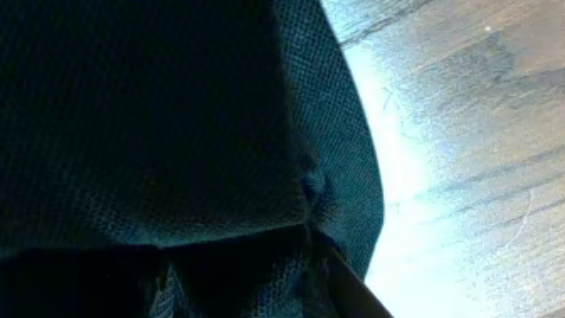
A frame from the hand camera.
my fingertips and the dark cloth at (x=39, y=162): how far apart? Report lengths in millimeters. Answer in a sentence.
It measures 42mm.

